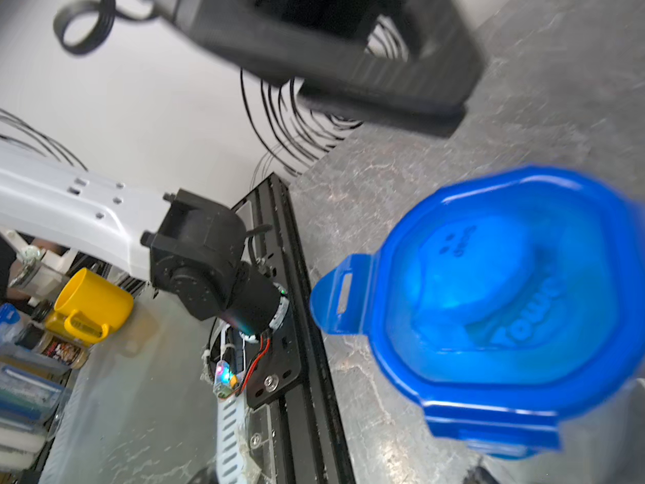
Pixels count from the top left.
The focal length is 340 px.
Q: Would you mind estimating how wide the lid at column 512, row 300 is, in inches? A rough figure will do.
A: Roughly 3 inches
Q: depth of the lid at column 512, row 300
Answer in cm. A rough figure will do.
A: Roughly 10 centimeters
